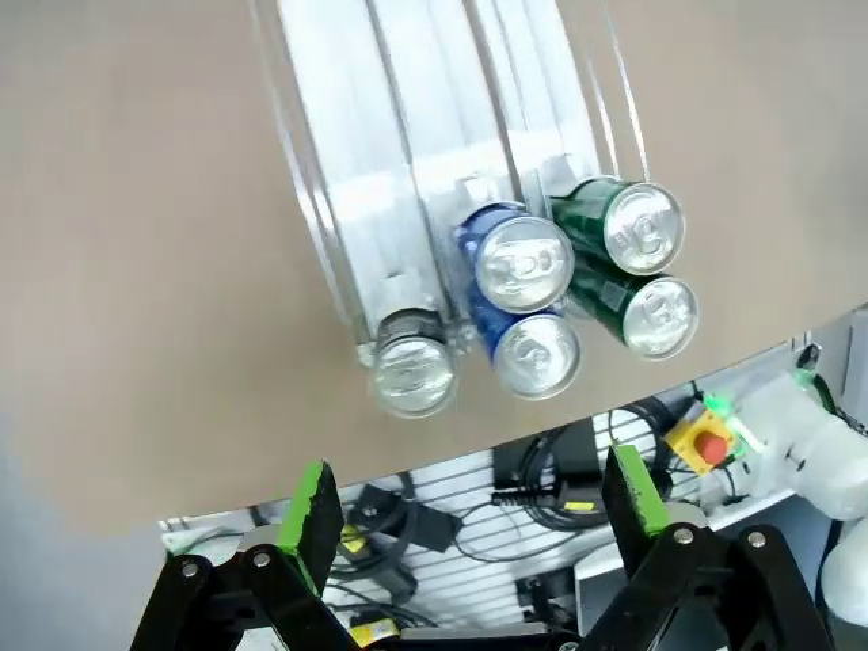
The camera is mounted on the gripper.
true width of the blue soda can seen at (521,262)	5.3 cm.
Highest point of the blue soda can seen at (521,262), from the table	14.6 cm.
